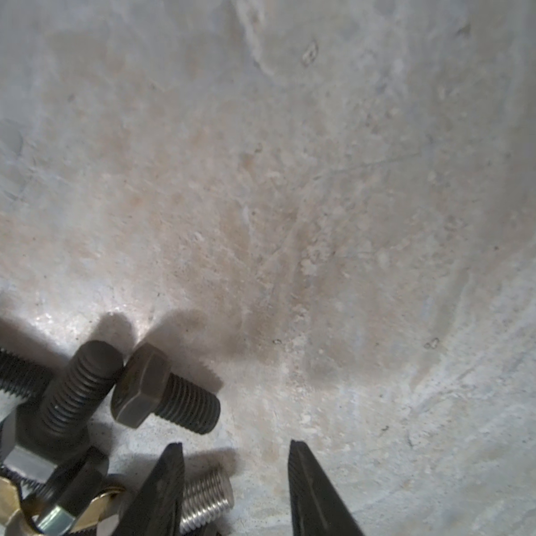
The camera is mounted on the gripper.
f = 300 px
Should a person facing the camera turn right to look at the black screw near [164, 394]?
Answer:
yes
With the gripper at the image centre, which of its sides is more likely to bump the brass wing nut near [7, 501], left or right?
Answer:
left
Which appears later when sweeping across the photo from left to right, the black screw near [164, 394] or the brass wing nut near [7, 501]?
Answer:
the black screw
